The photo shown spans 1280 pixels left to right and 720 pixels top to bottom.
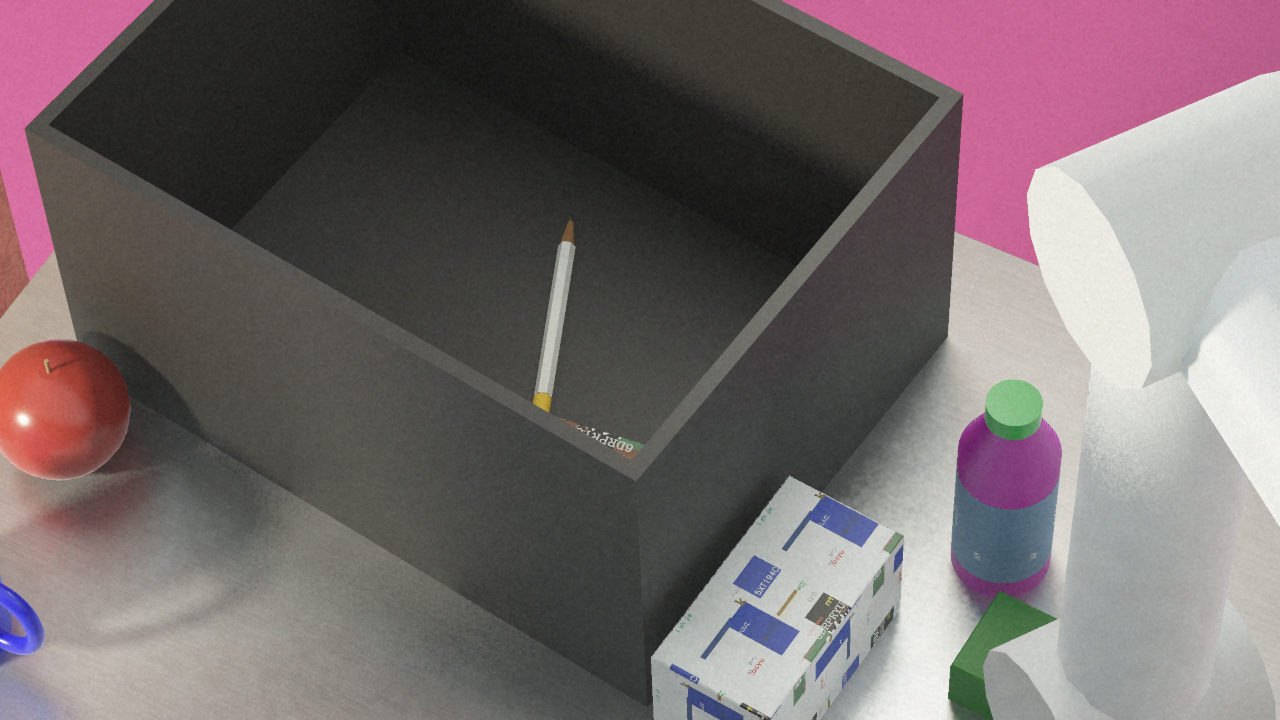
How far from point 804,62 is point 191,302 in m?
0.36

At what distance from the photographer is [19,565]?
7.104 feet

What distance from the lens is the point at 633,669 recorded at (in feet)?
6.82

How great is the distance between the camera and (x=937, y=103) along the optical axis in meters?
2.06

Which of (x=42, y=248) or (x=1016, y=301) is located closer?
(x=1016, y=301)

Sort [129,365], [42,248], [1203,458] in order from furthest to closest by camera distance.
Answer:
[42,248]
[129,365]
[1203,458]

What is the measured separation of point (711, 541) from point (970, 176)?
1074 mm

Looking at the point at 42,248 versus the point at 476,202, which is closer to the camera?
the point at 476,202

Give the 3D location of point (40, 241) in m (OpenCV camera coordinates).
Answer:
(-0.475, -0.094, 3.070)

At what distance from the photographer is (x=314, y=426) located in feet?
6.91

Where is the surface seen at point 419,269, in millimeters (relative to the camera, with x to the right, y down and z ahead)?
(-129, -53, 2274)

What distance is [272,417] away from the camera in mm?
2132

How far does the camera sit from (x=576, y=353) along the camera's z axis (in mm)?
2236

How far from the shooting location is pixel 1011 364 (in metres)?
2.23

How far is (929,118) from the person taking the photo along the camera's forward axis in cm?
205.2

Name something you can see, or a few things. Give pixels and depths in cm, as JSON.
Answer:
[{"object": "pencil", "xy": [555, 319], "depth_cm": 223.9}]

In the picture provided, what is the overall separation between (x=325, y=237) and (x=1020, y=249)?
89.2 centimetres

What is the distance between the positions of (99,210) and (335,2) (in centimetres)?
25.6
